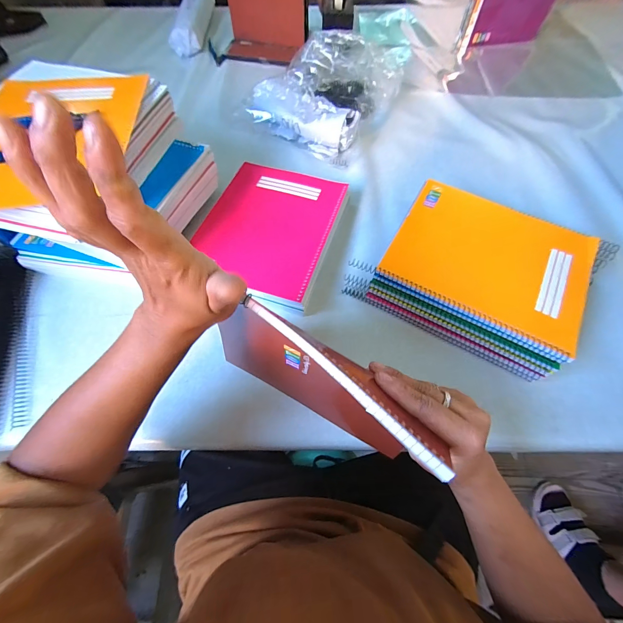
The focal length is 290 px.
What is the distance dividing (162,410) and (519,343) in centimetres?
45.5

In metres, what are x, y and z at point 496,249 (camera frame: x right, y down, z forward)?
(0.259, -0.087, 0.408)

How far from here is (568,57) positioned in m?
0.771

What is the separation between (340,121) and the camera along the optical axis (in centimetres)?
55.0

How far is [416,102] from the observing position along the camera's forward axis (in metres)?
0.680

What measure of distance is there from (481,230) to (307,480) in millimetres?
483

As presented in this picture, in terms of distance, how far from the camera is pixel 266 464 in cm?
49.9

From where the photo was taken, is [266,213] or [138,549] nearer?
[266,213]

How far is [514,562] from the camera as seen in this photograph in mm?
247

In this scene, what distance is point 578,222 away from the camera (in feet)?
1.683

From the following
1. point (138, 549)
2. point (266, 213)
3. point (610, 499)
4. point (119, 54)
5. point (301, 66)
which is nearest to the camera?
point (266, 213)

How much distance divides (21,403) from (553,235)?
755mm

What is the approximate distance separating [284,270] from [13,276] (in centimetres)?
41.7

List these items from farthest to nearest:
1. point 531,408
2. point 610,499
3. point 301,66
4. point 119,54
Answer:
1. point 610,499
2. point 119,54
3. point 301,66
4. point 531,408

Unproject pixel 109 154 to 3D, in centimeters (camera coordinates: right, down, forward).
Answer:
(-8.2, -6.3, 11.7)

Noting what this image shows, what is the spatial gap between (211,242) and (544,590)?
52.3cm

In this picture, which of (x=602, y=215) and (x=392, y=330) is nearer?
(x=392, y=330)

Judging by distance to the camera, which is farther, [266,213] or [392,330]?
[266,213]

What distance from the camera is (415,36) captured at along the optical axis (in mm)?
837

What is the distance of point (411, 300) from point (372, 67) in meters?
0.549

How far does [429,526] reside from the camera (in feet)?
1.364

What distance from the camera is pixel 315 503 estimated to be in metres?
0.429

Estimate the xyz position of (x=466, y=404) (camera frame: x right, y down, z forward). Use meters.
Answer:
(0.123, 0.073, 0.230)
